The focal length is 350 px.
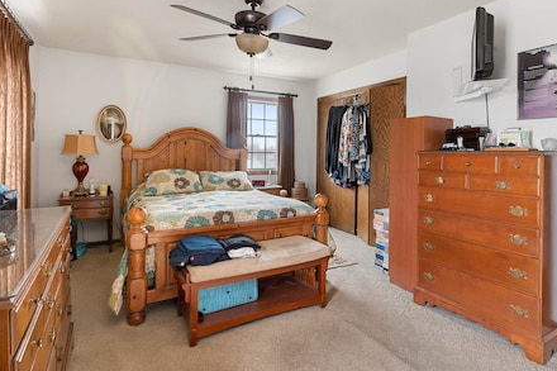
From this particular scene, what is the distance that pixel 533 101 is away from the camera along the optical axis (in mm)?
2389

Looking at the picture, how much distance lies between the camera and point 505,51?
2.55 meters

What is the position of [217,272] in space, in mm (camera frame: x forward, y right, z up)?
(2476, -400, -581)

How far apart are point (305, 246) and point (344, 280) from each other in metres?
0.85

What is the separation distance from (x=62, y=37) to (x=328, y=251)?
3723mm

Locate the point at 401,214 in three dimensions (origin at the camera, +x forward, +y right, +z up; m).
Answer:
(3.14, 1.16, -0.26)

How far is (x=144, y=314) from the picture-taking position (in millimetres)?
2838

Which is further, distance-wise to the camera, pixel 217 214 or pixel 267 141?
pixel 267 141

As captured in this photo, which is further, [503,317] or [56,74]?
[56,74]

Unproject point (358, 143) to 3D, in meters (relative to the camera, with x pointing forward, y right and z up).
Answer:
(4.77, 1.15, 0.60)

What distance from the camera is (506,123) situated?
8.52 ft

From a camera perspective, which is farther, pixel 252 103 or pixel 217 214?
pixel 252 103

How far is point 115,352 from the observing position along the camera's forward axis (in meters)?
2.40

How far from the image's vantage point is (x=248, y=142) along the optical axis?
576 centimetres

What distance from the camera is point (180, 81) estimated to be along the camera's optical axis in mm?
5091

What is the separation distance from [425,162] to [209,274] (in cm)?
186

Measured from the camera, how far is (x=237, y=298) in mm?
2763

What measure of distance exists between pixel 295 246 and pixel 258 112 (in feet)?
11.2

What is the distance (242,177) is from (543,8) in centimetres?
373

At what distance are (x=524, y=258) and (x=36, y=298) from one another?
2508 millimetres

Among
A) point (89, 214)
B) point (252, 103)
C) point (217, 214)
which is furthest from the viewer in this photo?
point (252, 103)

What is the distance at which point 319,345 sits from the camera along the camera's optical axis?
238cm

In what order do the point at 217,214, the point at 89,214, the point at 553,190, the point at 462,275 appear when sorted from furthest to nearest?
the point at 89,214
the point at 217,214
the point at 462,275
the point at 553,190
